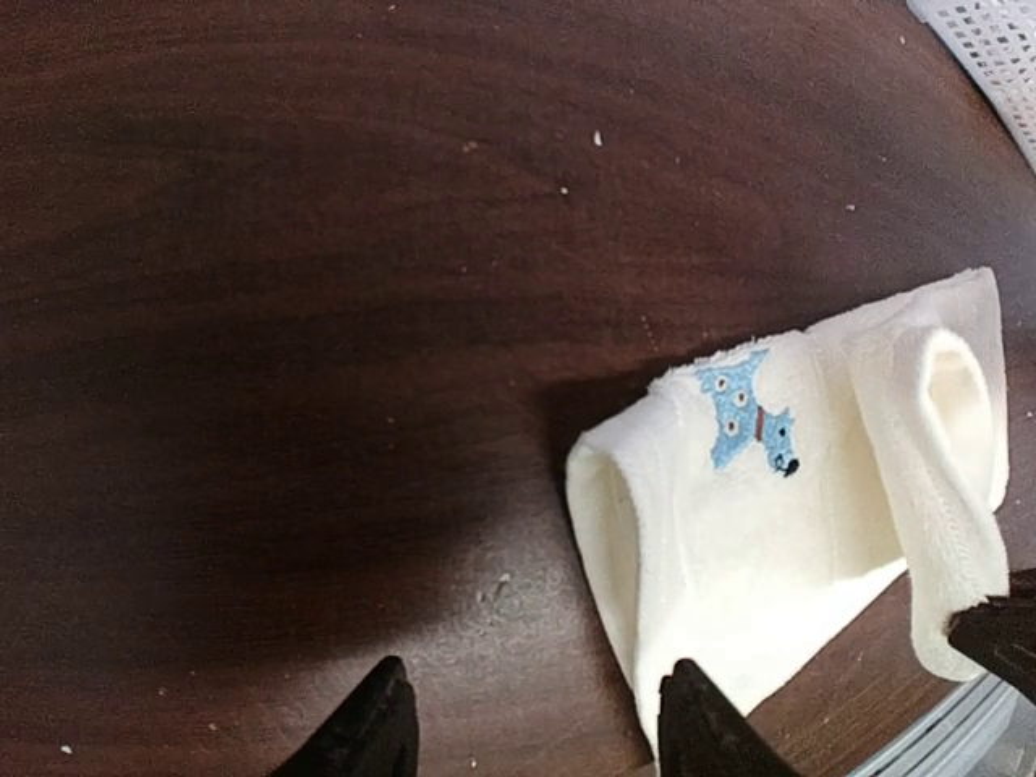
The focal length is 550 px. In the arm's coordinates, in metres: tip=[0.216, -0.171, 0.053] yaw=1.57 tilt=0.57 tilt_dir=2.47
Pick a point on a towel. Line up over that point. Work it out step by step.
Towel: at (793, 468)
Spot straight below the gripper: (470, 607)
Offset right in the image: about 0.107 m
Offset up in the image: about 0.033 m
Image right, in the arm's axes = (cos(yaw), sin(yaw)) = (cos(1.57), sin(1.57)) = (0.001, 1.000)
Image up, in the arm's axes = (-sin(yaw), cos(yaw)) = (-1.000, 0.001)
Move = offset right * image right + offset up * image up = 0.107 * (0.001, 1.000) + 0.033 * (-1.000, 0.001) = (-0.033, 0.107) m
Goal = tip + move = (0.216, -0.171) + (-0.033, 0.107) = (0.183, -0.064) m
Distance to move = sqrt((-0.033)^2 + 0.107^2) = 0.112 m
Already lined up (within 0.02 m)? 0.112 >= 0.02, so no
